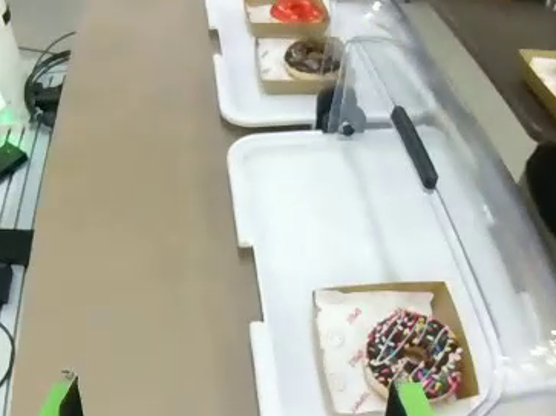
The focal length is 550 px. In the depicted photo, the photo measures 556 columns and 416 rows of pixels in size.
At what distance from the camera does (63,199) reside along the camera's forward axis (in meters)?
0.662

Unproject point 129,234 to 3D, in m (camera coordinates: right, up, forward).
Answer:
(-0.171, -0.030, 0.625)

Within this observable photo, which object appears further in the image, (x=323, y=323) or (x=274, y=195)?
(x=274, y=195)

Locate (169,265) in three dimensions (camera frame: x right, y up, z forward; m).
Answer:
(-0.119, -0.063, 0.598)

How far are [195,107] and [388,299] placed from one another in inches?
16.07

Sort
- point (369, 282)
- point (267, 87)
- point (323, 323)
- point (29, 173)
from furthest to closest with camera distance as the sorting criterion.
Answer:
point (29, 173) > point (267, 87) > point (369, 282) > point (323, 323)

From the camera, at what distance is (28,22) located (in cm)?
283.9

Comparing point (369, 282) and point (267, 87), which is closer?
point (369, 282)

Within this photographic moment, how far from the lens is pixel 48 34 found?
273.2 cm

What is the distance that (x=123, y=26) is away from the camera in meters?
0.961

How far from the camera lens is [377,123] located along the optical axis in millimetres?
752

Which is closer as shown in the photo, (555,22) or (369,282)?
(369,282)

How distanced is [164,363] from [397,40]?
435 millimetres

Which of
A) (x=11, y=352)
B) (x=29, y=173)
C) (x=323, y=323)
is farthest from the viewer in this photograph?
(x=29, y=173)

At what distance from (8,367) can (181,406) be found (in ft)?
1.007

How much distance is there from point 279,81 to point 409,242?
0.315 metres

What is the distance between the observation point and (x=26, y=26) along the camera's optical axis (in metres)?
2.804

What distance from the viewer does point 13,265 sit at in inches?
29.69

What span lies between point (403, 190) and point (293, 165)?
0.142 m

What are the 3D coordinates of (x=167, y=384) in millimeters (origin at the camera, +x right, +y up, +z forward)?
(-103, -168, 502)

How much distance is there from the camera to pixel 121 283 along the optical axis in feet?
1.895

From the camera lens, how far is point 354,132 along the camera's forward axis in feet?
2.370

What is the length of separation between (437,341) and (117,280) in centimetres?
34.0
